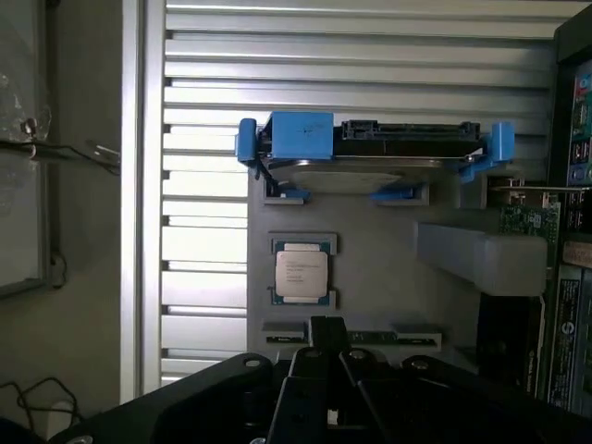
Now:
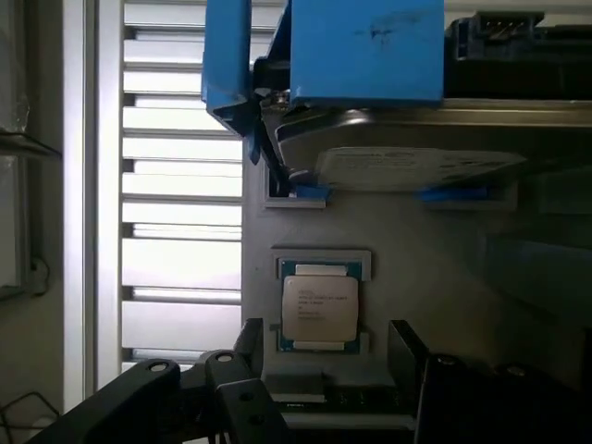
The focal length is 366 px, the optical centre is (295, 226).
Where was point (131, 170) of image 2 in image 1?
[169, 178]
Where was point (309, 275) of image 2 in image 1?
[294, 250]
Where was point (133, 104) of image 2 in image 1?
[171, 132]
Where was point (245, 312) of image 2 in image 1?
[250, 277]
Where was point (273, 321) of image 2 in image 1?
[269, 283]
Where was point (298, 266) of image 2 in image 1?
[286, 245]
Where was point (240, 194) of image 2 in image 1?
[246, 195]
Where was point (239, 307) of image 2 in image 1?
[245, 275]
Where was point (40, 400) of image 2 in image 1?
[57, 384]
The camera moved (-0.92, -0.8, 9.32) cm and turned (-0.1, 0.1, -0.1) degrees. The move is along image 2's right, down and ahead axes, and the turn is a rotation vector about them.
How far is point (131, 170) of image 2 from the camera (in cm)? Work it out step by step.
Match in image 1: (169, 178)
Lens distortion: small
Corrected for the turn = (169, 178) rotated by (0.1, -0.1, 0.1) degrees = (168, 177)
Disparity in x = 168 - 131 = 37 px
Pixels from centre = 168 - 295 = -127 px
Depth = (focal length * move right - pixels from centre * move ahead) / disparity = (366 * (-0.92) - (-127) * 9.32) / 37 = (-336.72 - (-1183.64)) / 37 = 846.92 / 37 = 22.9 cm
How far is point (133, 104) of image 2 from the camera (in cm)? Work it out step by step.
Match in image 1: (171, 132)
Lens distortion: small
Corrected for the turn = (171, 132) rotated by (0.1, -0.1, 0.1) degrees = (170, 131)
Disparity in x = 170 - 133 = 37 px
Pixels from centre = 170 - 295 = -125 px
Depth = (focal length * move right - pixels from centre * move ahead) / disparity = (366 * (-0.92) - (-125) * 9.32) / 37 = (-336.72 - (-1165)) / 37 = 828.28 / 37 = 22.4 cm
